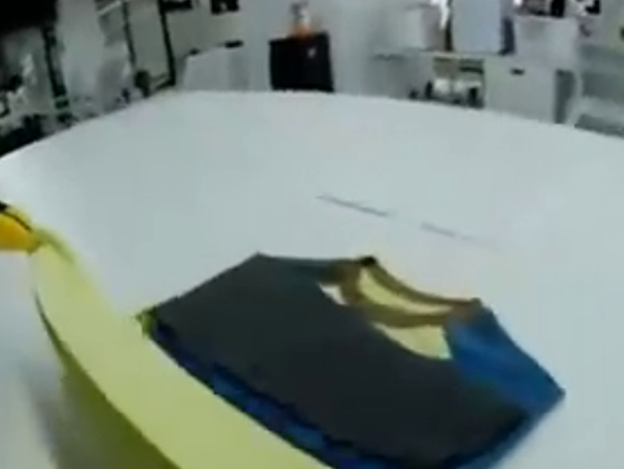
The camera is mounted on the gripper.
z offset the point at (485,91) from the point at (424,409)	2.037 metres
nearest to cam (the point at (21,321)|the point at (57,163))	the point at (21,321)
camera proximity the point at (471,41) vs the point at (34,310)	the point at (34,310)
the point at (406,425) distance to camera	0.272 metres
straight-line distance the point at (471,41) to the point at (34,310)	2.465 metres
